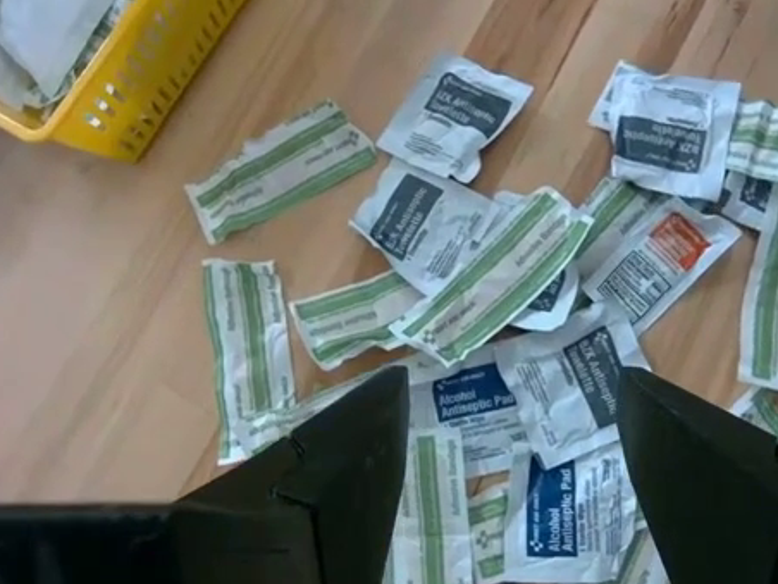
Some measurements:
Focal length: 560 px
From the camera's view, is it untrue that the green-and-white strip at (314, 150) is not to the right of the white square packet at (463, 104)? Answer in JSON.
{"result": "no"}
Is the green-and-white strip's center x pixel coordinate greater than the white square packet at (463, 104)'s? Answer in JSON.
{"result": "no"}
